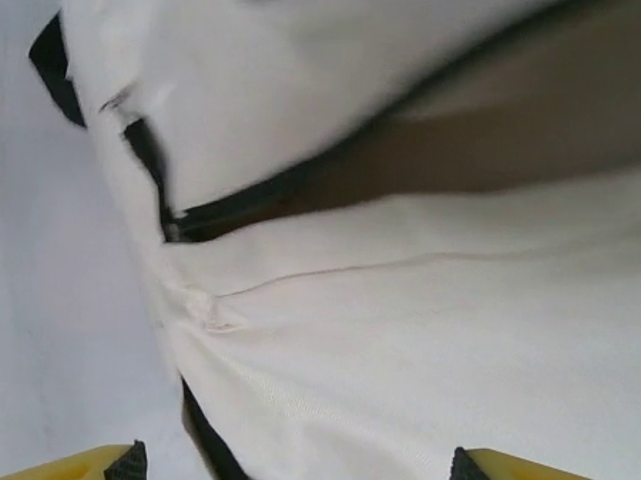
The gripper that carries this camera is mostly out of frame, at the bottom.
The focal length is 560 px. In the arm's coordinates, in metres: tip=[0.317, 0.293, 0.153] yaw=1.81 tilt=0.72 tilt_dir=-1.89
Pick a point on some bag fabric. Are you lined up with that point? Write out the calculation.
Bag fabric: at (356, 335)
Where the gripper would land if lowered vertically: (477, 363)
Gap right in the picture ~ -0.039 m
Gap up in the picture ~ 0.003 m
Picture right, in the arm's axes = (cos(yaw), sin(yaw)) = (cos(1.81), sin(1.81)) = (-0.237, 0.972)
Picture up, in the arm's axes = (-sin(yaw), cos(yaw)) = (-0.972, -0.237)
Move = gap right * picture right + gap up * picture up = -0.039 * (-0.237, 0.972) + 0.003 * (-0.972, -0.237) = (0.006, -0.039) m
New position = tip + move = (0.317, 0.293) + (0.006, -0.039) = (0.323, 0.254) m
Distance to move = sqrt(0.006**2 + (-0.039)**2) = 0.039 m
Lined up (within 0.02 m)? 0.039 >= 0.02, so no
